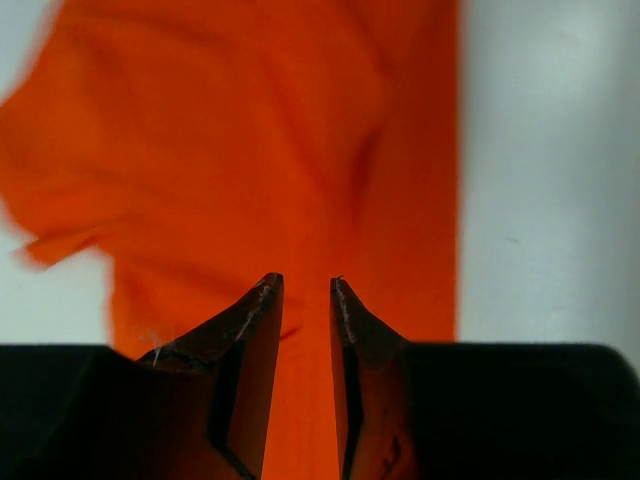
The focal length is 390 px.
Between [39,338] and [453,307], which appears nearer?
[453,307]

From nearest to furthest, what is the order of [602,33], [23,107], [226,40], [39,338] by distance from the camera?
[602,33] < [226,40] < [23,107] < [39,338]

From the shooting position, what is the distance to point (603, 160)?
26.7cm

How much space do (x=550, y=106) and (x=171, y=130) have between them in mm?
289

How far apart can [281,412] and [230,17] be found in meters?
0.32

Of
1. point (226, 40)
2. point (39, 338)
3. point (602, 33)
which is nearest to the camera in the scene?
point (602, 33)

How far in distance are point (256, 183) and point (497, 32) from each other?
0.676ft

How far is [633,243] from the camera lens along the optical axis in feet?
0.89

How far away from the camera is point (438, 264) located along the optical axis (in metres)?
0.29

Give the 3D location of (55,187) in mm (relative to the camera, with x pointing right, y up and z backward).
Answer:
(-234, 50, -344)

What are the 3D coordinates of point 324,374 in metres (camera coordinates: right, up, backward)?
(0.004, -0.105, -0.317)

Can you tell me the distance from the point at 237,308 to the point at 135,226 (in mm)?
268

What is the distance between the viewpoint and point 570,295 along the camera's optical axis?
0.924 feet

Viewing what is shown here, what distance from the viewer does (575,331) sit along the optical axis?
28.4cm

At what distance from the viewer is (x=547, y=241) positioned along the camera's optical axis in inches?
11.04

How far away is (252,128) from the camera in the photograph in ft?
1.03

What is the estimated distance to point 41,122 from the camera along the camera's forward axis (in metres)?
0.34

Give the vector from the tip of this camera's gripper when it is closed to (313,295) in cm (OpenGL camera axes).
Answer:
(0.1, -2.4, -16.3)

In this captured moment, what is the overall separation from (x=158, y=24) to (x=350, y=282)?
26.0cm

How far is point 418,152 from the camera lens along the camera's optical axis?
284mm

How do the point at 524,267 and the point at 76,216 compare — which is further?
the point at 76,216

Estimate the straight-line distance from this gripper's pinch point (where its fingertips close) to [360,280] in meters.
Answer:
0.16

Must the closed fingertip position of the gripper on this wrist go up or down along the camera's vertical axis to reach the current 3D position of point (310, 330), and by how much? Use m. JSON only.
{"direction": "down", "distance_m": 0.053}

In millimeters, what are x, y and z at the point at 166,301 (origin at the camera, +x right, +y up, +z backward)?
(-133, -50, -340)

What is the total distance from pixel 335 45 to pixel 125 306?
0.926 ft

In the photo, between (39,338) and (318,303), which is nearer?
(318,303)

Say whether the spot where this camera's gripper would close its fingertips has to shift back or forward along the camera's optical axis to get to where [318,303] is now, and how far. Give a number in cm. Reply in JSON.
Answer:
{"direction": "forward", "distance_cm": 16.2}
